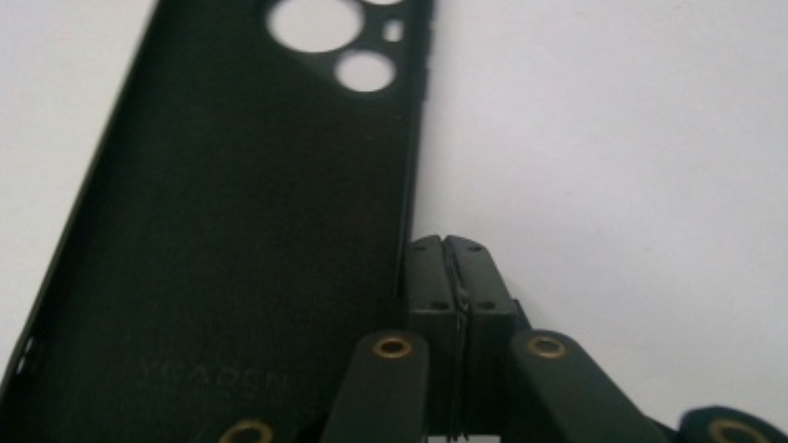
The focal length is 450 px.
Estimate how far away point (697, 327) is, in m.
0.117
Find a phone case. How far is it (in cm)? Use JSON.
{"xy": [217, 292], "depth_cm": 9.2}
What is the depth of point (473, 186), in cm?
12.7
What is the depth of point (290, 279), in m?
0.095
